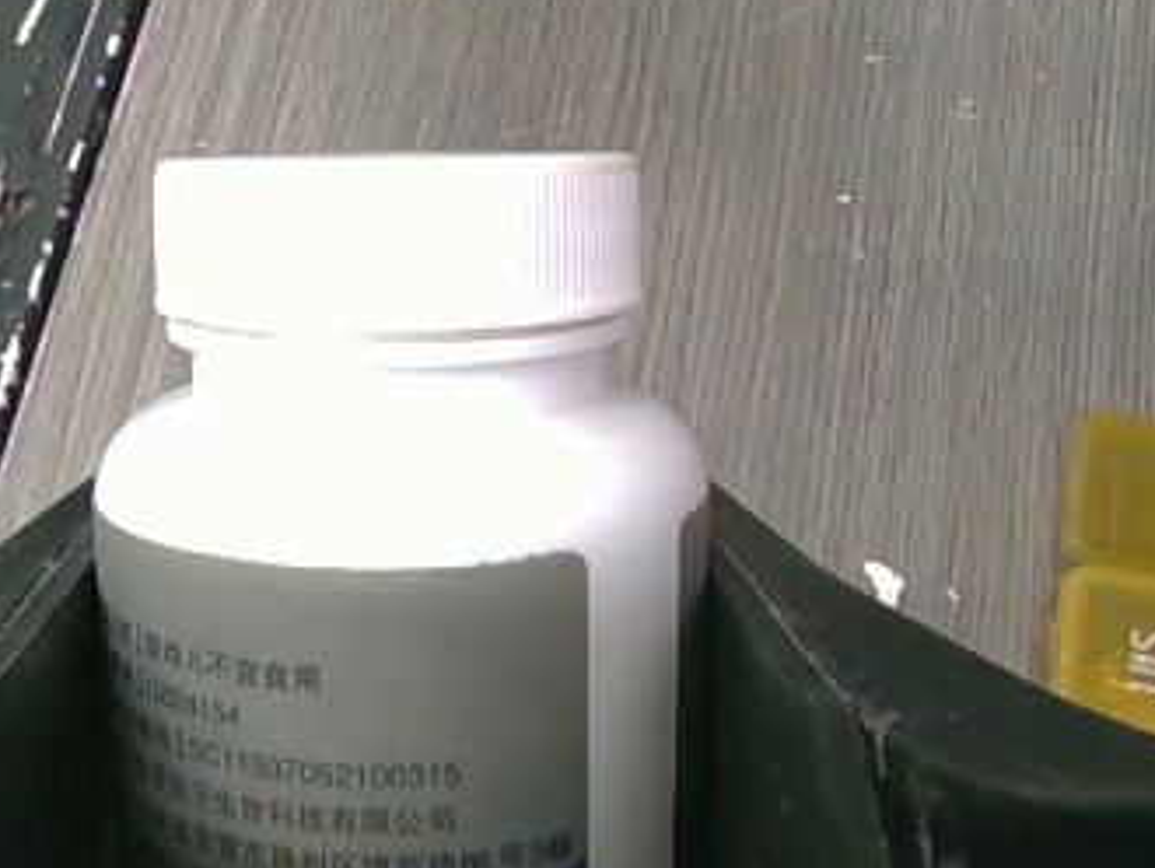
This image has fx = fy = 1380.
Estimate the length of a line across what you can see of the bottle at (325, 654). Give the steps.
True size ≈ 4.5 cm
Edge pixels: (110, 654), (698, 654)
Size in the image = 698 - 110 = 588 px
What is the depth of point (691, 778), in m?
0.111
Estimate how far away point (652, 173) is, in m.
0.305
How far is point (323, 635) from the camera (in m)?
0.091
